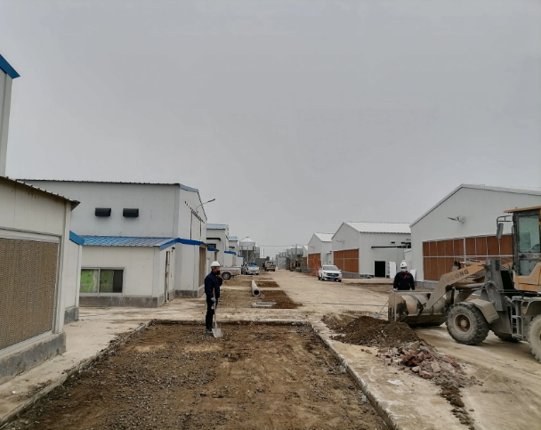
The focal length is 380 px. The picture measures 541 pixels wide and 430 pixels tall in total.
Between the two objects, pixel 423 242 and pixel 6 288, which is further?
pixel 423 242

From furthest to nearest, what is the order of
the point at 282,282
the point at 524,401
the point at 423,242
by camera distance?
the point at 282,282
the point at 423,242
the point at 524,401

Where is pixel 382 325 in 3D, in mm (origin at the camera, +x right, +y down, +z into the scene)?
(3118, 3081, 10711)

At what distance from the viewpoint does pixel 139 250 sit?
16891 millimetres

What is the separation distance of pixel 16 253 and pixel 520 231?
436 inches

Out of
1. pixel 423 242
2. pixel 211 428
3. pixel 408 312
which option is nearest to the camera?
pixel 211 428

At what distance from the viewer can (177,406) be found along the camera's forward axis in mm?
5727

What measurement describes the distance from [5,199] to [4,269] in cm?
117

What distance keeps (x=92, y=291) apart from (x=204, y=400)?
12444 millimetres

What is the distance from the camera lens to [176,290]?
69.1ft

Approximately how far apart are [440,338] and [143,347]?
809 cm

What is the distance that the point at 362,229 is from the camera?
4738 cm

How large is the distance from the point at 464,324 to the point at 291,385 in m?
5.94

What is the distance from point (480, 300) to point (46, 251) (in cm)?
1040

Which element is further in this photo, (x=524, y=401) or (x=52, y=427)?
(x=524, y=401)

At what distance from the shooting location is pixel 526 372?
7.66 metres

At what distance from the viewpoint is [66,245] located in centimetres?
838

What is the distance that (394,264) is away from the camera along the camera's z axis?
42.9 meters

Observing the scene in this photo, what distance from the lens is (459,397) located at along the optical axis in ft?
19.7

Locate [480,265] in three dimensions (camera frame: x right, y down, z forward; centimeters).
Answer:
(575, 139, 1048)

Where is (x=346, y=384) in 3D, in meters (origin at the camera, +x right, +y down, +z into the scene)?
(1.38, 3.06, 6.93)

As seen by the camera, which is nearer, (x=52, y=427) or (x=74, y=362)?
(x=52, y=427)

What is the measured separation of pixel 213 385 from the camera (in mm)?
6750
